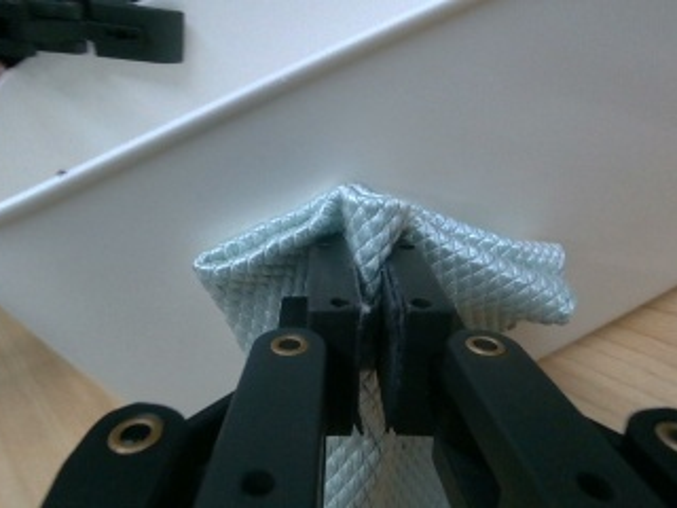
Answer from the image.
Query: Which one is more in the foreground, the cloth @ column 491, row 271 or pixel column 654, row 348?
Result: The cloth @ column 491, row 271 sits closer.
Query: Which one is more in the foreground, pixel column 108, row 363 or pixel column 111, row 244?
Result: Pixel column 111, row 244 sits closer.
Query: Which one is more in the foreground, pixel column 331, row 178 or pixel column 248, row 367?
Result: Pixel column 248, row 367 sits closer.
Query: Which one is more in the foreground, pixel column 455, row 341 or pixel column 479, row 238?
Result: Pixel column 455, row 341 sits closer.
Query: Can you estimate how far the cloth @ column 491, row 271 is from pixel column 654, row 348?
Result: Best guess: 116 millimeters.
